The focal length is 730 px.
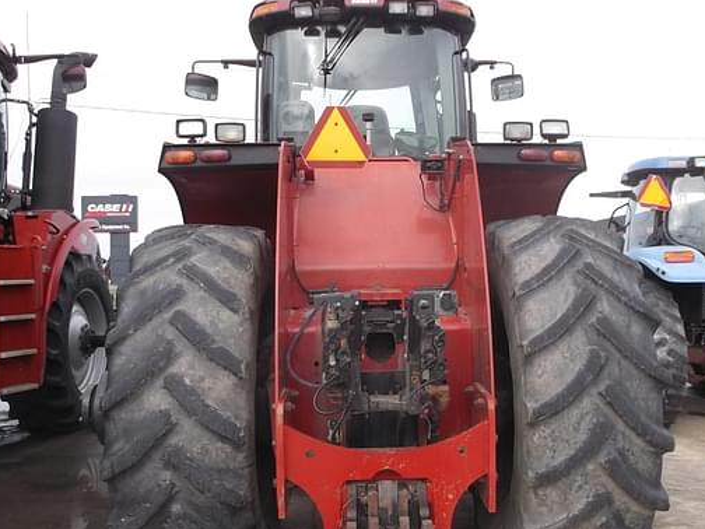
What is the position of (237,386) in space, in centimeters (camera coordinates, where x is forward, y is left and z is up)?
(253, 40, -42)

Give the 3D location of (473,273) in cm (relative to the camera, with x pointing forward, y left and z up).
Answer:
(279, -47, -4)

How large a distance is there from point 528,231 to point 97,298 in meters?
5.16

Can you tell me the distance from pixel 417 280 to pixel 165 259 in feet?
3.32

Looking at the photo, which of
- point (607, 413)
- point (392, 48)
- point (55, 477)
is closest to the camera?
point (607, 413)

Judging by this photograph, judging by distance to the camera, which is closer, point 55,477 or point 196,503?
point 196,503

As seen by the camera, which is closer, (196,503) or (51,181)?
(196,503)

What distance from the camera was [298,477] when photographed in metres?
2.47

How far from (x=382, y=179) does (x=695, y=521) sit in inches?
98.1

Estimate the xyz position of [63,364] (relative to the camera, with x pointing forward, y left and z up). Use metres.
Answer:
(5.81, 2.26, -0.79)

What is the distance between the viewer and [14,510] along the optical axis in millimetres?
4354

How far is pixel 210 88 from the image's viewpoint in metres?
4.84

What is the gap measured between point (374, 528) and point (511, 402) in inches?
30.2

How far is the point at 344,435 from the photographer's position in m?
2.79

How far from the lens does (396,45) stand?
4128 millimetres

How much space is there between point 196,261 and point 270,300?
1.61 ft

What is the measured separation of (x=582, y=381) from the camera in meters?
2.46

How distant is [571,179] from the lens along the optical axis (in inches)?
134

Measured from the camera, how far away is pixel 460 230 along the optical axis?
9.94ft

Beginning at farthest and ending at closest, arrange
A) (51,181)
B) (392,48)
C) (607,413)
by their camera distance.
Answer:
(51,181) > (392,48) > (607,413)

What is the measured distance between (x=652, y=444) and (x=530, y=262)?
0.77 m

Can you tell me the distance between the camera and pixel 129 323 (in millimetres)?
2629

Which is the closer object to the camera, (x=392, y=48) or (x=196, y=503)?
(x=196, y=503)
